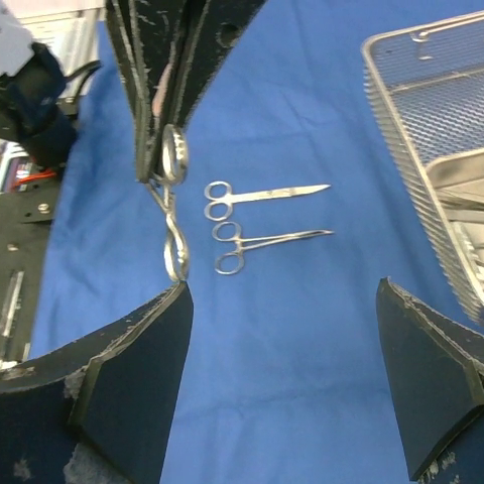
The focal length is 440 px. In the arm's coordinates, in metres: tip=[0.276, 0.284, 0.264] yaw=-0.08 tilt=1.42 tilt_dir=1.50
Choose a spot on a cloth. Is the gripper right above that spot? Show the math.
Cloth: at (284, 418)
Going straight down, the gripper lands at: (305, 414)
Gap right in the picture ~ -0.018 m
Gap up in the picture ~ -0.003 m
Picture right, in the arm's axes = (cos(yaw), sin(yaw)) = (cos(-0.08), sin(-0.08)) = (0.997, -0.080)
Picture up, in the arm's axes = (-sin(yaw), cos(yaw)) = (0.080, 0.997)
Move = gap right * picture right + gap up * picture up = -0.018 * (0.997, -0.080) + (-0.003) * (0.080, 0.997) = (-0.018, -0.002) m
Target = tip + move = (0.276, 0.284) + (-0.018, -0.002) = (0.258, 0.282) m
Distance to move = sqrt((-0.018)**2 + (-0.002)**2) = 0.018 m
Lined up (within 0.02 m)? 0.018 < 0.02, so yes
